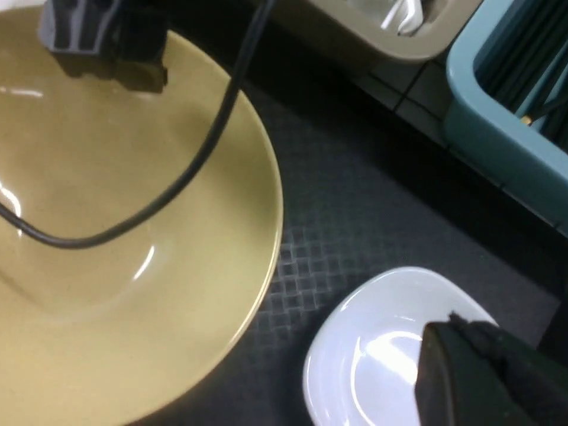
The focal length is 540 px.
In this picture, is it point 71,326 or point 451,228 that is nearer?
point 71,326

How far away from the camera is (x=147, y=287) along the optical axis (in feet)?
1.074

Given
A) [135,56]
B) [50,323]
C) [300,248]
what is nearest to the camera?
[135,56]

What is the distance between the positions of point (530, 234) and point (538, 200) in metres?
0.030

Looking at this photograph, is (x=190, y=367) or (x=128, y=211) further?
(x=128, y=211)

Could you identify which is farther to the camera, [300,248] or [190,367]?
[300,248]

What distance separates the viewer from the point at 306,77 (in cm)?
39.4

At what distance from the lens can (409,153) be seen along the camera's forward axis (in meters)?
0.391

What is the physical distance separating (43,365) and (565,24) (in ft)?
1.445

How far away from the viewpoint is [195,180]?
0.325 metres

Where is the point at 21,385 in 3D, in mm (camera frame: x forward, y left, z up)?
(260, 130, -85)

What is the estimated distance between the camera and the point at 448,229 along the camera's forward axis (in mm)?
382

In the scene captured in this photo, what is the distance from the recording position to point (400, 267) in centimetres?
33.3

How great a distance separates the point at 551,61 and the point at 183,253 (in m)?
0.318

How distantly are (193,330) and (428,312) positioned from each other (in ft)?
0.487

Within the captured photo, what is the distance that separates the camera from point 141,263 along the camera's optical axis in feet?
1.097

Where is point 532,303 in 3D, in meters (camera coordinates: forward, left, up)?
(0.377, -0.170, -0.062)

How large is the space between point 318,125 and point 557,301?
0.206 metres

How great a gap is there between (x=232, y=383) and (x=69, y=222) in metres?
0.144

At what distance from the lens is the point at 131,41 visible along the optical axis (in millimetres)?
232

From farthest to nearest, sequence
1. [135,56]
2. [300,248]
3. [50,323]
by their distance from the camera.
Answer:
[300,248] > [50,323] > [135,56]

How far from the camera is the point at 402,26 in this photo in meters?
0.360

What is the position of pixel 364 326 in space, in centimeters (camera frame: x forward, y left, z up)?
(33.6, -5.0, -7.1)
